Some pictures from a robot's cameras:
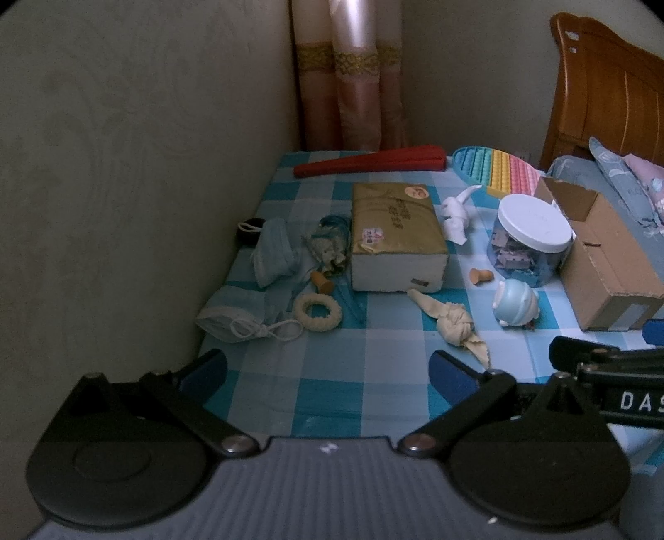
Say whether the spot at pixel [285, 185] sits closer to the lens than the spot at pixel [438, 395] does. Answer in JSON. {"answer": false}
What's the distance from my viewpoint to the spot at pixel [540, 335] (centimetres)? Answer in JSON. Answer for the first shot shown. {"answer_cm": 26.3}
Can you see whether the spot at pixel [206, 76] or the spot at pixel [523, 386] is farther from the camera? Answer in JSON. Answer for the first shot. {"answer": "spot at pixel [206, 76]"}
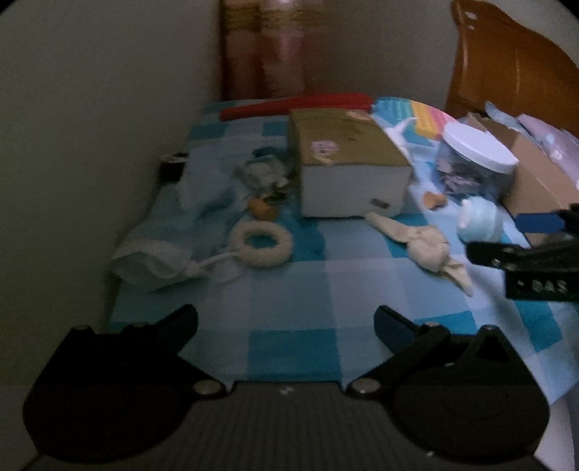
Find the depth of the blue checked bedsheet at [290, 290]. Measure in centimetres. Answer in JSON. {"answer_cm": 18.2}
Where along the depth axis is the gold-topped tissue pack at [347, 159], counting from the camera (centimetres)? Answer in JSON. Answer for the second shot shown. {"answer_cm": 19.3}
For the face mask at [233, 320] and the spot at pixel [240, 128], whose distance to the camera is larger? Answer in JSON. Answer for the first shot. {"answer": "spot at pixel [240, 128]"}
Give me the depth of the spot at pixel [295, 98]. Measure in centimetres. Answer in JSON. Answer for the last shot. {"answer_cm": 42.6}
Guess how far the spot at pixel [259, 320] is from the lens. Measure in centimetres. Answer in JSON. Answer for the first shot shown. {"answer_cm": 26.9}
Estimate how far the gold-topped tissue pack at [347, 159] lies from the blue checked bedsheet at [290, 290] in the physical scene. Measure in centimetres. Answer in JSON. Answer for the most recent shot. {"answer_cm": 10.5}
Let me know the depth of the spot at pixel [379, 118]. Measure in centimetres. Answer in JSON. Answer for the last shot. {"answer_cm": 42.7}
